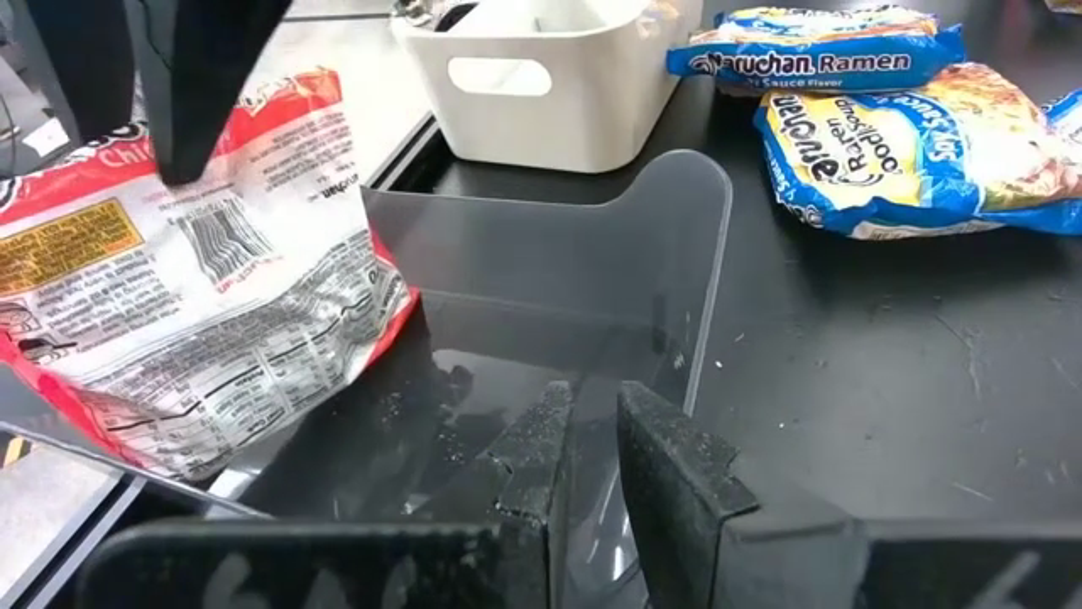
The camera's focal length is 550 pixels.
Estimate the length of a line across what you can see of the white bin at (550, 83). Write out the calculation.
Physical span: about 14.6 cm
Opposite edges: (425, 86), (673, 86)
Span in pixels = 673 - 425 = 248 px
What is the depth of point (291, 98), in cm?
17.6
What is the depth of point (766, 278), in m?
0.235
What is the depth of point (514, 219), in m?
0.210
